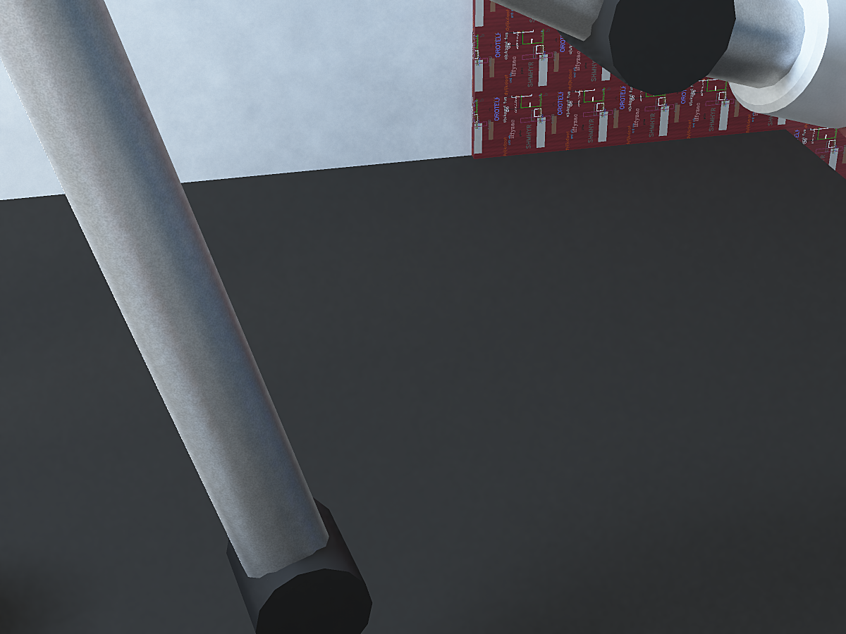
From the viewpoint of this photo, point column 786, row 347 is 105.1 cm away.
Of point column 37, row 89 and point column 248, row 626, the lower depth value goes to point column 37, row 89.
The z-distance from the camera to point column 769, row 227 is 123.2 cm.
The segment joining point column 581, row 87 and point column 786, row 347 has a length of 41.5 cm.
